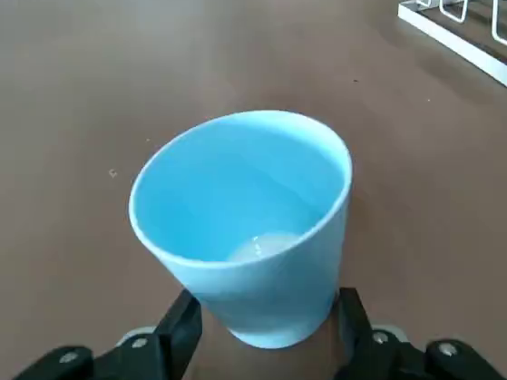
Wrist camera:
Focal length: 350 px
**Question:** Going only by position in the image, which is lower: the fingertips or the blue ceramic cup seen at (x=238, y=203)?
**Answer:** The fingertips are lower in the image.

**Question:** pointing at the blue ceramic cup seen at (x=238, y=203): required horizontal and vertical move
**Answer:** The lateral and vertical move bringing the gripper in line with the blue ceramic cup seen at (x=238, y=203) is 1.6 cm to the left and 4.0 cm up.

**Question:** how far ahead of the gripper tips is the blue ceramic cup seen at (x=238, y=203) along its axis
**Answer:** Along the tool axis, the blue ceramic cup seen at (x=238, y=203) sits beyond the tool tip by 1.4 cm.

